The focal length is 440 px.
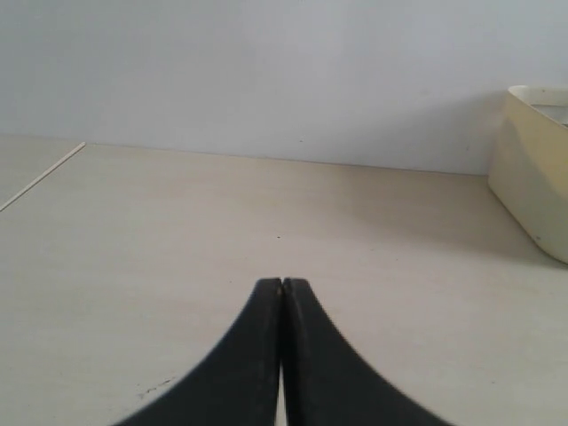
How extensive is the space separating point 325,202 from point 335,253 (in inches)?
4.54

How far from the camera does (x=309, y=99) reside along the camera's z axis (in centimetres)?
65.5

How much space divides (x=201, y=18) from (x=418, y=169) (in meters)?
0.398

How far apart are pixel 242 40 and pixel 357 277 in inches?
14.55

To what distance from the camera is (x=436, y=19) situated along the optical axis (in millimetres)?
586

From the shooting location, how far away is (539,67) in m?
0.608

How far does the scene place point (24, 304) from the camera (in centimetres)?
39.4

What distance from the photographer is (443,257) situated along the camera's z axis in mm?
492

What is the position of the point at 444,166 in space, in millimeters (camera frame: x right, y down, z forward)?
(256, -43, 694)

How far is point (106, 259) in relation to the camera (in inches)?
17.97

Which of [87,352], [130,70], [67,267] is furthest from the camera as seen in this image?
[130,70]

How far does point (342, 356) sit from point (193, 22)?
0.609m

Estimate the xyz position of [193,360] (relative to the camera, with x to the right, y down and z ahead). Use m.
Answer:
(-0.071, 0.133, 0.348)

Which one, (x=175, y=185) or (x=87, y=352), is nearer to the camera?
(x=87, y=352)

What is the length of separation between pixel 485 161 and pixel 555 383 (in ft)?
1.329

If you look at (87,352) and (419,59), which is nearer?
(87,352)

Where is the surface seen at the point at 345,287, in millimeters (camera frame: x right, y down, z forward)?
(63, 94, 438)

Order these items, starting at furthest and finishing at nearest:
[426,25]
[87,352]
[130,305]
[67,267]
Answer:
[426,25] → [67,267] → [130,305] → [87,352]

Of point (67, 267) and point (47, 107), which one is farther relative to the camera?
point (47, 107)

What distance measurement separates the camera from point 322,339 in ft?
0.277

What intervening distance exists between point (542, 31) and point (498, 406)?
48.8 cm

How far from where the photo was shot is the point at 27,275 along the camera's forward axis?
429 millimetres

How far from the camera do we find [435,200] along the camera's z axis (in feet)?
2.016
